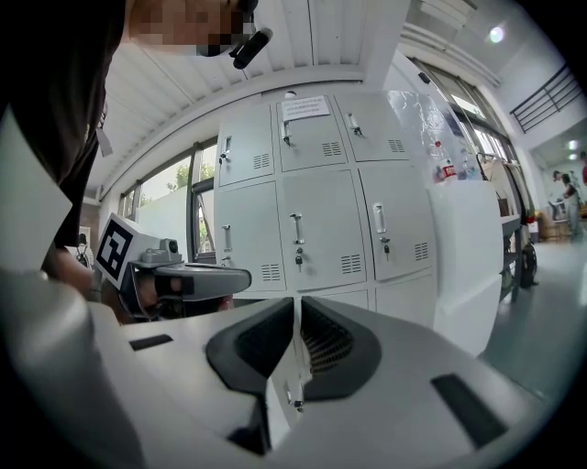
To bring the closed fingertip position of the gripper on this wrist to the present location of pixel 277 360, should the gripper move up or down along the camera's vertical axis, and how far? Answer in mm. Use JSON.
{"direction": "down", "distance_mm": 46}

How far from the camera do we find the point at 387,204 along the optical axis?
45.1cm

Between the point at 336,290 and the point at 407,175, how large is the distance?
52.9 cm

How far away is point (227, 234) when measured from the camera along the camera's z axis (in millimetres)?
527

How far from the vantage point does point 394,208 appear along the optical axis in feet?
1.464

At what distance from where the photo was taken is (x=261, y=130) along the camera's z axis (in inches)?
21.46

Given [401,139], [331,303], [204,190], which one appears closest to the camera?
[331,303]

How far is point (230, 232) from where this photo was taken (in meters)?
0.526

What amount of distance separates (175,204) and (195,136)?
948 mm

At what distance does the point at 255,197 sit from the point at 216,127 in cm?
161.2

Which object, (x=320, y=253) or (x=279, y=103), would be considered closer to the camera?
(x=320, y=253)

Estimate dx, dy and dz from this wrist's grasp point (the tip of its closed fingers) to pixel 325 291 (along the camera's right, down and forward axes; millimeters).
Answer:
(107, 160, 356)

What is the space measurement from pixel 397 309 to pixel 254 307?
587mm

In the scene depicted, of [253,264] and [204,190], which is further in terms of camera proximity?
[204,190]

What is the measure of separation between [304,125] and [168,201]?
2.130 meters

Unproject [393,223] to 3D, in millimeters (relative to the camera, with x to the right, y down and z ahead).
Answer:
(347, -27, 444)

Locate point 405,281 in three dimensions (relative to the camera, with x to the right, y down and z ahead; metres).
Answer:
(0.406, 0.188, 0.424)

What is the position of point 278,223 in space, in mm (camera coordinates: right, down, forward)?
(-67, -30, 501)

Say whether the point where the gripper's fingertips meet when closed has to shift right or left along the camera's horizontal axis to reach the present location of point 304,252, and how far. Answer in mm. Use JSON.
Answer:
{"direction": "right", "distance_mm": 32}

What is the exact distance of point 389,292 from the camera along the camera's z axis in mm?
432

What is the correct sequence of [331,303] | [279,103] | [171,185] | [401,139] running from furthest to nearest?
[171,185], [279,103], [401,139], [331,303]

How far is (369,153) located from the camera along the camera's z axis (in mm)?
473

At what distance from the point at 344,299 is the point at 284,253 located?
10.60 inches

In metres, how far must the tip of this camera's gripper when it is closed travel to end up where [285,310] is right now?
0.013

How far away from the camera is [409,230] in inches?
17.05

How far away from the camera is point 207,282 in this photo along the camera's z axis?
128 millimetres

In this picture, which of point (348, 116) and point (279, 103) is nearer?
point (348, 116)
